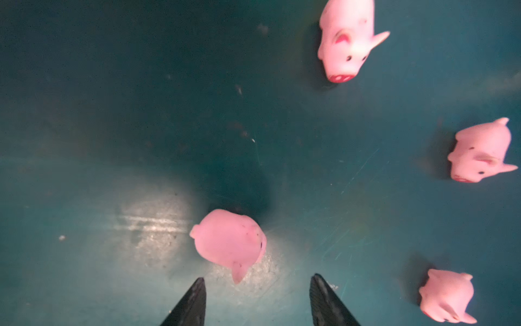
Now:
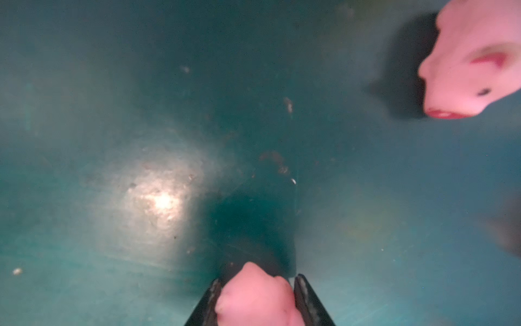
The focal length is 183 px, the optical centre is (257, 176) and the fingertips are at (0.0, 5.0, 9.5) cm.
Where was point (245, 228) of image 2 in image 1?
[225, 180]
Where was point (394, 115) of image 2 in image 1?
[313, 86]
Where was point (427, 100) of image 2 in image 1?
[326, 71]
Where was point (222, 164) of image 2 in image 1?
[202, 135]
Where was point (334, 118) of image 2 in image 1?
[271, 94]
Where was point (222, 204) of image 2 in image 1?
[206, 164]
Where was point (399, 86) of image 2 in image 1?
[312, 68]
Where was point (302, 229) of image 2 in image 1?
[269, 176]
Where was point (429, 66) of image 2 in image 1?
[320, 51]
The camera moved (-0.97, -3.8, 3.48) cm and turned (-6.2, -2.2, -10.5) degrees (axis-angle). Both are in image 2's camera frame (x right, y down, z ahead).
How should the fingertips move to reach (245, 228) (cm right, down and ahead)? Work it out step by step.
Match in image 1: (225, 180)
Lens distortion: small
With the camera's turn undone = (225, 180) rotated by (6.2, 2.2, 10.5) degrees = (234, 155)
Disparity in y = 155 − 228 = -73 px
Pixels from centre = 155 − 176 = -21 px
Depth = (focal length × move down − pixels from centre × move ahead) ÷ disparity = (183 × (-3.8) − (-21) × 3.48) ÷ (-73) = (-695.4 − (-73.08)) ÷ (-73) = -622.32 ÷ (-73) = 8.5 cm
Right of the camera = (x − centre x) × depth ÷ focal length = (245 − 257) × 8.5 ÷ 183 = -0.6 cm
Down from the camera = (y − centre y) × depth ÷ focal length = (228 − 176) × 8.5 ÷ 183 = 2.4 cm
Offset = (right, down, depth) − fingertips = (-0.6, 2.4, 8.5) − (0.0, 5.0, 9.5) = (-0.6, -2.6, -1.0) cm
Between the fingers? no
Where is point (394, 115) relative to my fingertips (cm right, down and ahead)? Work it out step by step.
Match in image 1: (313, 86)
Lens distortion: small
With the camera's turn undone = (313, 86) rotated by (6.2, 2.2, 10.5) degrees = (343, 72)
Disparity in x = 343 − 394 = -51 px
Pixels from centre = 343 − 257 = 86 px
Depth = (focal length × move right − pixels from centre × move ahead) ÷ disparity = (183 × (-0.97) − 86 × 3.48) ÷ (-51) = (-177.51 − 299.28) ÷ (-51) = -476.79 ÷ (-51) = 9.3 cm
Right of the camera ≈ 7.1 cm
Down from the camera ≈ -2.9 cm
Offset = (right, down, depth) − fingertips = (7.1, -2.9, 9.3) − (0.0, 5.0, 9.5) = (7.1, -7.9, -0.2) cm
Between the fingers? no
